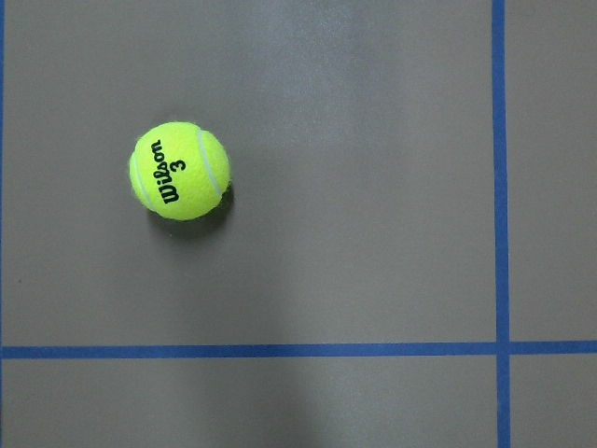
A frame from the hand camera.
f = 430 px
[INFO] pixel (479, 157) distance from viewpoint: 0.336 metres
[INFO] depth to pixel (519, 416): 0.334 metres
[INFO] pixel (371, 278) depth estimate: 0.338 metres
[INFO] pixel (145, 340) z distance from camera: 0.343 metres
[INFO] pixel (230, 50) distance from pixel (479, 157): 0.213 metres
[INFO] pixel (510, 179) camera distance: 0.335 metres
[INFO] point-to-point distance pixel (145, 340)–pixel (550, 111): 0.366 metres
